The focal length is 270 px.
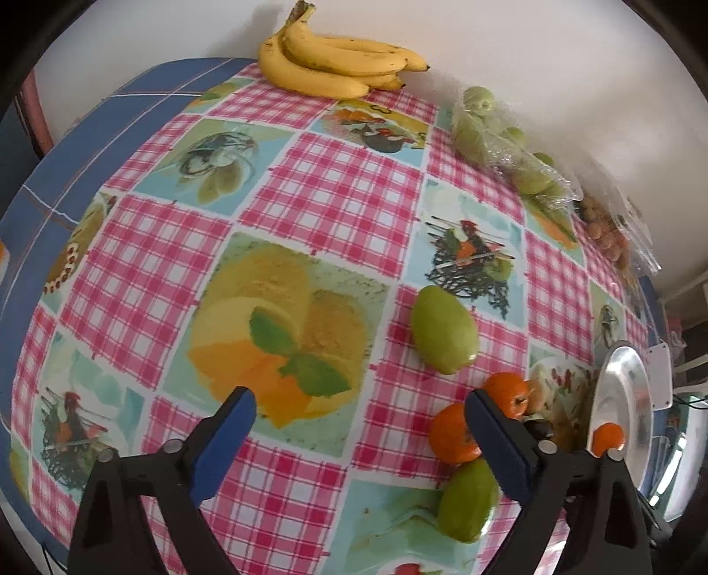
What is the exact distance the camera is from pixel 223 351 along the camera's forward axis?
146 millimetres

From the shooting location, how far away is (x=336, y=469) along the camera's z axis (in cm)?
13.8

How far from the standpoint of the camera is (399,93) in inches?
11.89

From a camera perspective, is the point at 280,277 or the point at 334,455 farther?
the point at 280,277

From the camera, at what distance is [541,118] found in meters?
0.268

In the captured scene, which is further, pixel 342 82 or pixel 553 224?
pixel 553 224

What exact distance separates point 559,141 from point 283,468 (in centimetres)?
53.9

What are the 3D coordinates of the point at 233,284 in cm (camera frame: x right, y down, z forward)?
(-8.0, -1.7, 16.0)

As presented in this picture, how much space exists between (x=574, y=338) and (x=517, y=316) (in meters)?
0.095

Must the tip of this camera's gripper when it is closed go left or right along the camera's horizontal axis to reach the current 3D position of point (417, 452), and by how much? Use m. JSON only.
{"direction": "right", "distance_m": 0.037}

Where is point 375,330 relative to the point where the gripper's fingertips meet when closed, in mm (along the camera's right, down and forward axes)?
(11, -22, 42)

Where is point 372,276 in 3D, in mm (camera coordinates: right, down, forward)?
(10, -23, 184)

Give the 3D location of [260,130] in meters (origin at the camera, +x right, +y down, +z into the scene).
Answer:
(-0.096, -0.177, 0.211)

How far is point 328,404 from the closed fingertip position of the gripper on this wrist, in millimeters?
32

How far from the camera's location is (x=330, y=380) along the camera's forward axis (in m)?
0.155

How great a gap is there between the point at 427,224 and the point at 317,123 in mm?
157

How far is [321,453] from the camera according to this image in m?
0.139

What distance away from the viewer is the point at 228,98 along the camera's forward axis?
0.225m

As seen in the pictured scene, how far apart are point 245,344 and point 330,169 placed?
6.27 inches

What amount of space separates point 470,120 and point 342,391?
27.9cm

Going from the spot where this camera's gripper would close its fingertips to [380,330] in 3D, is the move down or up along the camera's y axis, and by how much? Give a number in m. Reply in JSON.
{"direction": "up", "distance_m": 0.022}

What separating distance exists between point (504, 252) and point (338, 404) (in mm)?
199

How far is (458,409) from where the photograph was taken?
142 millimetres

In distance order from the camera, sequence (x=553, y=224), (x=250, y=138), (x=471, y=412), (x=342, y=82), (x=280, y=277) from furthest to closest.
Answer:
(x=553, y=224) > (x=342, y=82) > (x=250, y=138) > (x=280, y=277) > (x=471, y=412)

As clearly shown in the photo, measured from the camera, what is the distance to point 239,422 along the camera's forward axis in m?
0.090

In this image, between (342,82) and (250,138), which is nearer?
(250,138)

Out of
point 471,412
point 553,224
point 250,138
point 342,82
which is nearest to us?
point 471,412
